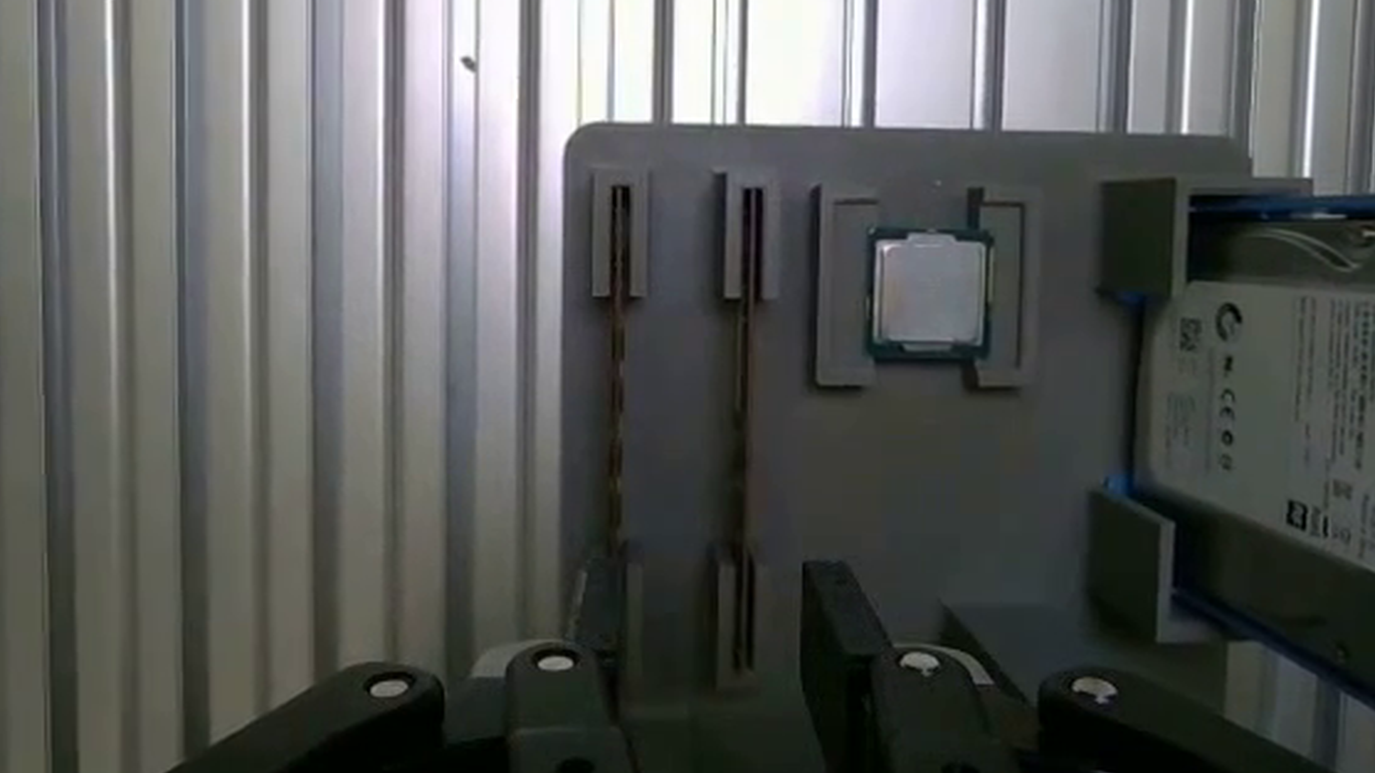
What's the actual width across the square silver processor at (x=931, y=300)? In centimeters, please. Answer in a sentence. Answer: Edge to edge, the square silver processor at (x=931, y=300) spans 3.2 centimeters.
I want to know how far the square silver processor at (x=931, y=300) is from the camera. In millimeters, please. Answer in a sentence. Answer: From the lens, the square silver processor at (x=931, y=300) is about 277 millimeters away.
